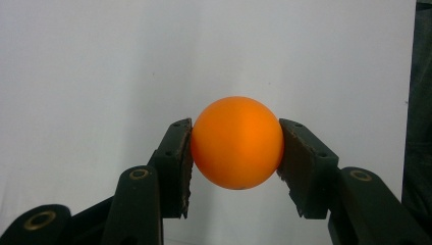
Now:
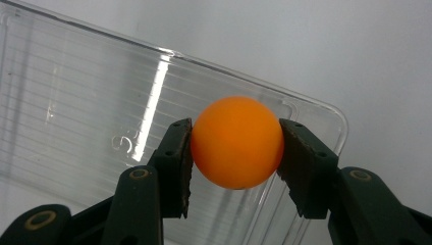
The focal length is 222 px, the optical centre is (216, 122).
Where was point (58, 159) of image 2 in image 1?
out of view
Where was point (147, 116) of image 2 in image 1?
out of view
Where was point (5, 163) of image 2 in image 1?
out of view
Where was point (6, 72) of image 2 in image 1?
out of view
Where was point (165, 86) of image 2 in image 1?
out of view
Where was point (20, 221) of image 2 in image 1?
on the gripper
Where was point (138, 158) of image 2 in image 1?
out of view
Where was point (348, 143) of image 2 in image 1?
out of view
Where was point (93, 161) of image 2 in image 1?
out of view
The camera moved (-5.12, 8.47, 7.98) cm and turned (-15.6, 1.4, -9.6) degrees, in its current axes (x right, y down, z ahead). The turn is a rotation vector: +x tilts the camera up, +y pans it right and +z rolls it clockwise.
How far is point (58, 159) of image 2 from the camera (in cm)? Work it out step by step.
In image 1: out of view, so can't triangulate
Depth by eye ≈ 20.6 cm
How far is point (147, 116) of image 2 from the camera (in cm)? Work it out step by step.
In image 1: out of view, so can't triangulate
Depth by eye ≈ 18.7 cm
